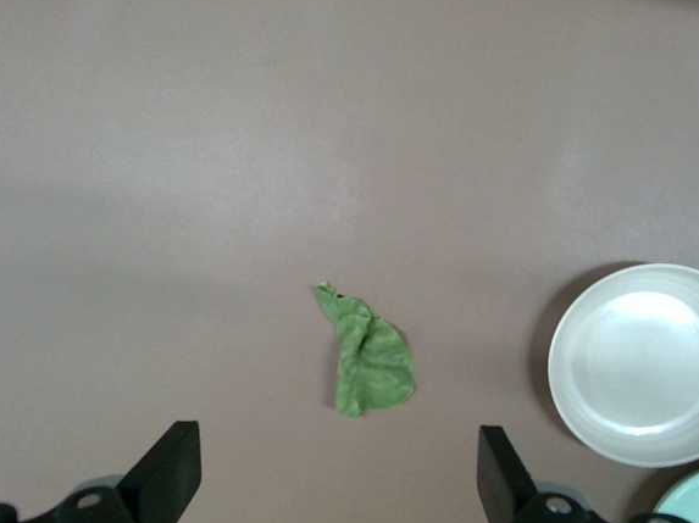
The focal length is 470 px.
fingers to the wrinkled green lettuce @ [375, 379] how far
Use cm.
32.6 centimeters
